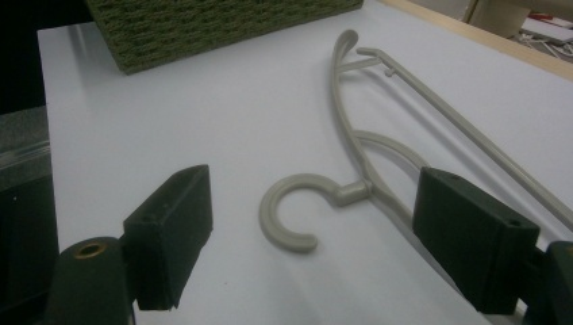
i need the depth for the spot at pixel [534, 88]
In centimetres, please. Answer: I'd estimate 31.6 centimetres.
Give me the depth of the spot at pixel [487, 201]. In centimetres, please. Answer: 7.6 centimetres from the camera.
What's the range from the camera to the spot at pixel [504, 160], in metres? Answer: It's 0.238 metres away.
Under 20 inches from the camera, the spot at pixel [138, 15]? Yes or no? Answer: Yes.
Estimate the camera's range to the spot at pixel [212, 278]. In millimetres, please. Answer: 182 millimetres or so.
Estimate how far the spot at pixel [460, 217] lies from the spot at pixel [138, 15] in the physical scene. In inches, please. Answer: Looks like 14.0 inches.
